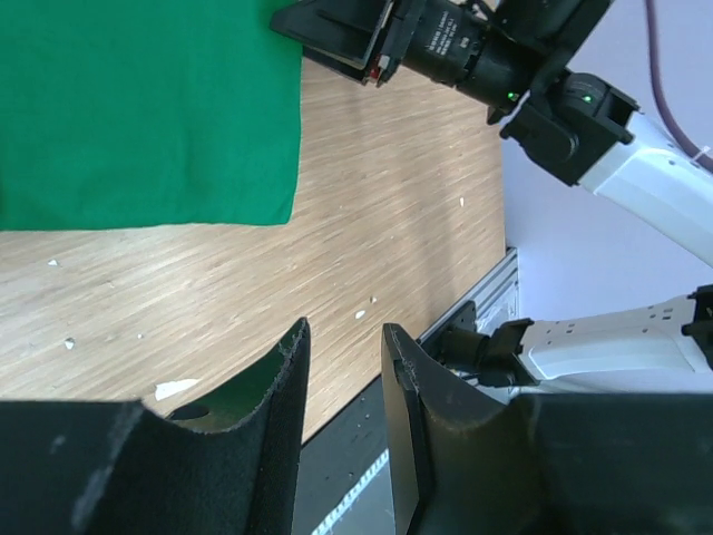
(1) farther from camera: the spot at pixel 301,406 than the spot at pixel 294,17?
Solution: No.
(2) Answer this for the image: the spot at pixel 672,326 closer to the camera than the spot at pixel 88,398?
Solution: No.
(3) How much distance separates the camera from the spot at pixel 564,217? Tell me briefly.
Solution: Roughly 79.0 cm from the viewpoint.
